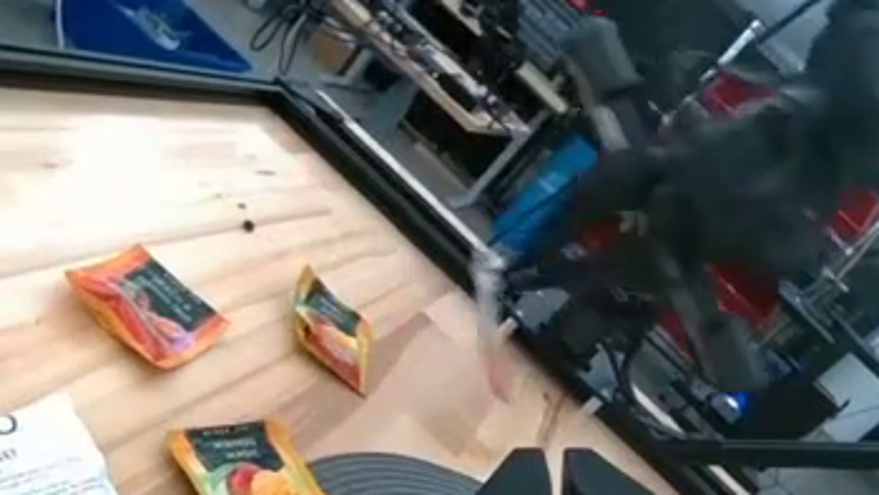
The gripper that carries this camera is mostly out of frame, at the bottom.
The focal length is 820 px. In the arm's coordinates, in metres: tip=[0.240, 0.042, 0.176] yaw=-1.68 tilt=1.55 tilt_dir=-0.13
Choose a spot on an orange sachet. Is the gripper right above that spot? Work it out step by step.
Orange sachet: pixel (151, 312)
Where the gripper would land: below the image
Error right in the image ≈ -0.083 m
Error up in the image ≈ 0.287 m
Image right, in the arm's axes = (cos(yaw), sin(yaw)) = (cos(-1.68), sin(-1.68)) = (-0.109, -0.994)
Image up, in the arm's axes = (-sin(yaw), cos(yaw)) = (0.994, -0.109)
Move = error right × image right + error up × image up = -0.083 × (-0.109, -0.994) + 0.287 × (0.994, -0.109) = (0.294, 0.051) m
New position = tip + move = (0.240, 0.042) + (0.294, 0.051) = (0.534, 0.093) m
Distance to move = √(0.294² + 0.051²) = 0.298 m
Lined up (within 0.02 m)? 0.298 ≥ 0.02, so no
